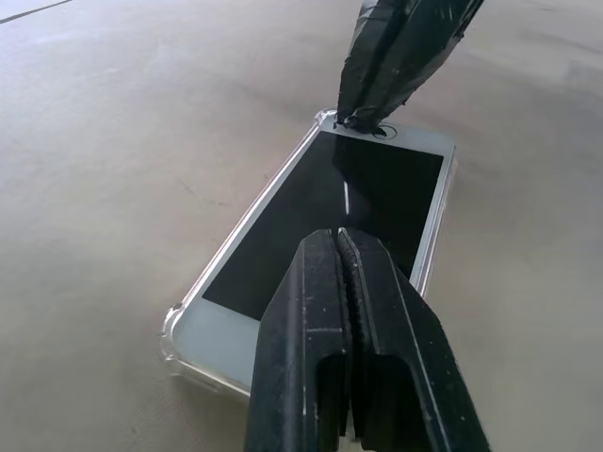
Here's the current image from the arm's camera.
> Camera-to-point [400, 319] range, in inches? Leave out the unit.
2.4
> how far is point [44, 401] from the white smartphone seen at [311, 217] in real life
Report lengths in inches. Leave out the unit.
3.4
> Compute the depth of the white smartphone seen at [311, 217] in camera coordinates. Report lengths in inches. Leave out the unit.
4.9
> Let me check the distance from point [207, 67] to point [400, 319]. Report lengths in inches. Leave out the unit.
7.1
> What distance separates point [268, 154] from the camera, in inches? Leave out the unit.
6.0
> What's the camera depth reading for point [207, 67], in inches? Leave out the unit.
7.7
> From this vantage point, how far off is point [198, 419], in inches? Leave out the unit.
3.5
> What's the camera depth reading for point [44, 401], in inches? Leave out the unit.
3.5
